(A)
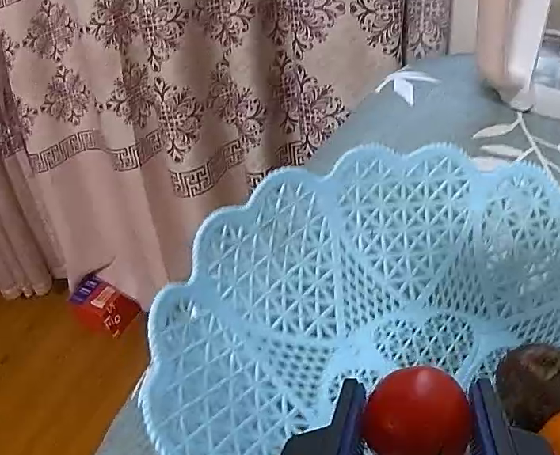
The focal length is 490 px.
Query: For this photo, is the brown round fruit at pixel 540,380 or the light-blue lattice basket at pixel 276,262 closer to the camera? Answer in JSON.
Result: {"result": "brown round fruit"}
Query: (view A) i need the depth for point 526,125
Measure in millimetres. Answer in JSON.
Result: {"result_mm": 353}
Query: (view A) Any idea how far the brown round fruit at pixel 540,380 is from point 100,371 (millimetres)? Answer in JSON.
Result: {"result_mm": 1191}
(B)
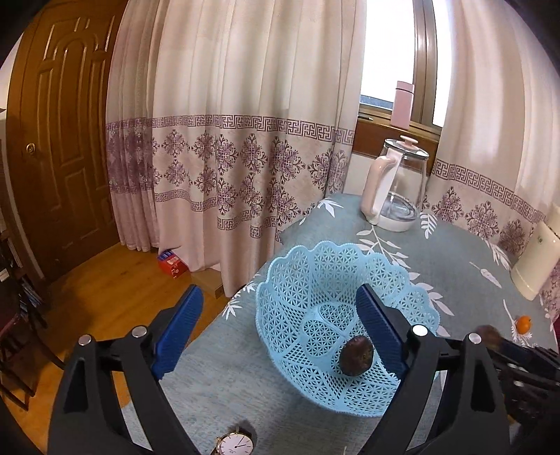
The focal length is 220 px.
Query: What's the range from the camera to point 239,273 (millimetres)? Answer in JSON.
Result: {"result_mm": 1018}
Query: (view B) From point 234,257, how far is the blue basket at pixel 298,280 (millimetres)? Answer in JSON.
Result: {"result_mm": 731}
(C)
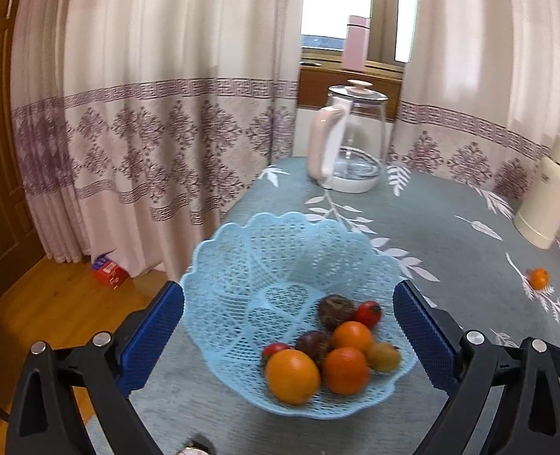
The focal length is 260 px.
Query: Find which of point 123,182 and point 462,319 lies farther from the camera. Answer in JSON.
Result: {"result": "point 123,182"}
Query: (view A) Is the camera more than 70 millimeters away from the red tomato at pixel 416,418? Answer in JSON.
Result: {"result": true}
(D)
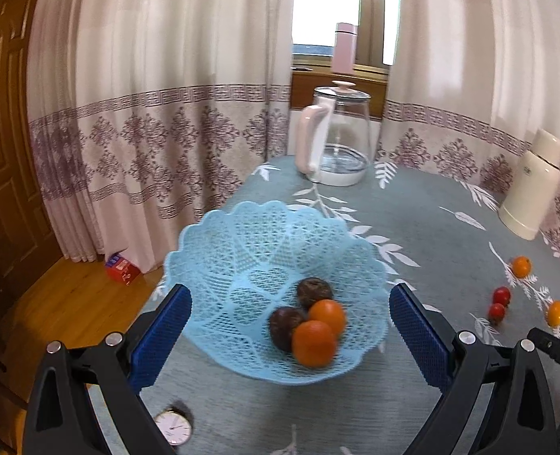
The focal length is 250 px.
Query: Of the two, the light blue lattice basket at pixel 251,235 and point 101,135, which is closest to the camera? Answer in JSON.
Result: {"result": "light blue lattice basket at pixel 251,235"}
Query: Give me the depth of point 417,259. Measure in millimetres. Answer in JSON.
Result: {"result_mm": 315}
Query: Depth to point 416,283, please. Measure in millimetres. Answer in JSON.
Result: {"result_mm": 280}
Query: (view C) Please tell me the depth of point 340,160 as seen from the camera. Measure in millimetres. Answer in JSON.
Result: {"result_mm": 501}
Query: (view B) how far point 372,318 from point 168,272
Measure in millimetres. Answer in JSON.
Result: {"result_mm": 1322}
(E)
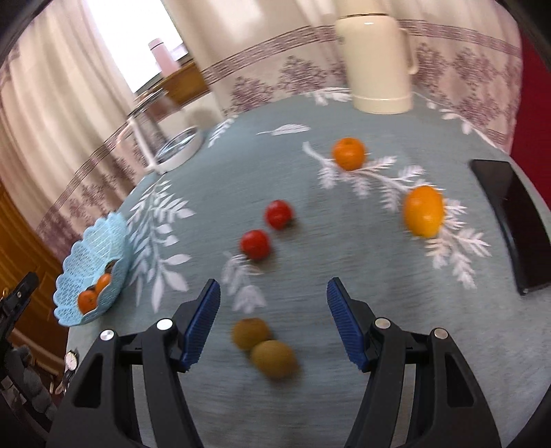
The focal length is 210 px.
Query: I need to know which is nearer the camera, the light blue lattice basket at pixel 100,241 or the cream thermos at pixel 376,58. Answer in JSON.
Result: {"result": "cream thermos"}
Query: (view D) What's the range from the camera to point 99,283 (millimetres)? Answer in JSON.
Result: {"result_mm": 1087}
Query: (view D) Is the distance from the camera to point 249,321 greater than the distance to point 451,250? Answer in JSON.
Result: {"result": false}
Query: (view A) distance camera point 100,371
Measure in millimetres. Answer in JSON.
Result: {"result_mm": 1160}
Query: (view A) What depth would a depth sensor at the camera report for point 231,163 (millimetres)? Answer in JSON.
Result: {"result_mm": 860}
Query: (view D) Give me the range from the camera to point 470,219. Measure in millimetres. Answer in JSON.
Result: {"result_mm": 397}
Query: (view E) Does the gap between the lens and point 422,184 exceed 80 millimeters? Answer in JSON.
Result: {"result": true}
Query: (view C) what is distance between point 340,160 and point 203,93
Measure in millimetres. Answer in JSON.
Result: {"result_mm": 424}
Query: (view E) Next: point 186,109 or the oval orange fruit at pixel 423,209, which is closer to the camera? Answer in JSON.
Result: {"result": "oval orange fruit at pixel 423,209"}
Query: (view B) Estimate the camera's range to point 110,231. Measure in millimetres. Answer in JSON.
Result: {"result_mm": 1290}
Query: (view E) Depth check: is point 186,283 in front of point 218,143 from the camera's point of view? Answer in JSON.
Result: {"result": true}
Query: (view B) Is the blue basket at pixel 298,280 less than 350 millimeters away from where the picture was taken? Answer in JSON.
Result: {"result": true}
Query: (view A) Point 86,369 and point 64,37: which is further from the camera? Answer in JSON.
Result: {"result": "point 86,369"}
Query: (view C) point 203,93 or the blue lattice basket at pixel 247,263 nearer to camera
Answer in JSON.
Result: {"result": "blue lattice basket at pixel 247,263"}
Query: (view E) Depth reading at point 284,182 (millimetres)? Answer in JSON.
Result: {"result_mm": 254}
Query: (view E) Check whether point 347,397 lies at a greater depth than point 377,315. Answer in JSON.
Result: {"result": false}
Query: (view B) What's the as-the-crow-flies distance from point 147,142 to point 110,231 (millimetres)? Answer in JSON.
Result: {"result_mm": 801}
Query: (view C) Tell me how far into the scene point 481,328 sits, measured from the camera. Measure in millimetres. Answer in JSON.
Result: {"result_mm": 233}
